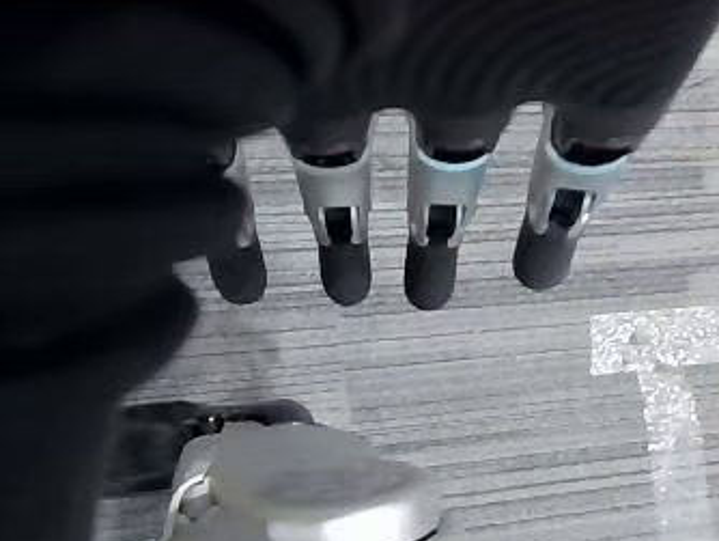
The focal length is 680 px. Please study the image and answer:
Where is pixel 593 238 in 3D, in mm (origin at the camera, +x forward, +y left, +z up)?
(594, -198, 25)

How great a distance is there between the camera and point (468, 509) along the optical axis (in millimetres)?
544

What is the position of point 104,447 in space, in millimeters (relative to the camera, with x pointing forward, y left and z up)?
(105, 41, -28)

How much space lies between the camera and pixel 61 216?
82mm

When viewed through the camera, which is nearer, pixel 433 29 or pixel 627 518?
pixel 433 29

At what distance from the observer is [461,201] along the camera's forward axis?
0.666 feet

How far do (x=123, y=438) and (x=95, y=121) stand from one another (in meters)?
0.484

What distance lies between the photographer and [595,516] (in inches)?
22.07

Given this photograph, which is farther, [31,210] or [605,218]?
[605,218]

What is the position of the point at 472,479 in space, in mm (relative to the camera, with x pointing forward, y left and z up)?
(548, -94, -174)

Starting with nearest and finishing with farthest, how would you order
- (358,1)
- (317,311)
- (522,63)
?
(358,1) < (522,63) < (317,311)

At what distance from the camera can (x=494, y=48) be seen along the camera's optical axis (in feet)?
0.284

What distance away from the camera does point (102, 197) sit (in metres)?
0.082

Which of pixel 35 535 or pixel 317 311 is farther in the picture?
pixel 317 311

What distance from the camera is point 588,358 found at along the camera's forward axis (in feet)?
1.896

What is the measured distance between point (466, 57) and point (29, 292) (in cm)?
6.0

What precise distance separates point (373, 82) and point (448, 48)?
1.1 cm

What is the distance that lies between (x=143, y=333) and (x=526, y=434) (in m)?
0.522

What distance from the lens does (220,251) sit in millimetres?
90

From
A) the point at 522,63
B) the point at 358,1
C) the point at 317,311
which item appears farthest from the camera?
the point at 317,311

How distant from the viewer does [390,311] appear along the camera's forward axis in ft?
1.828

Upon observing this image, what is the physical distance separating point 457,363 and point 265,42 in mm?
512

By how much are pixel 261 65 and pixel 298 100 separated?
0.013m
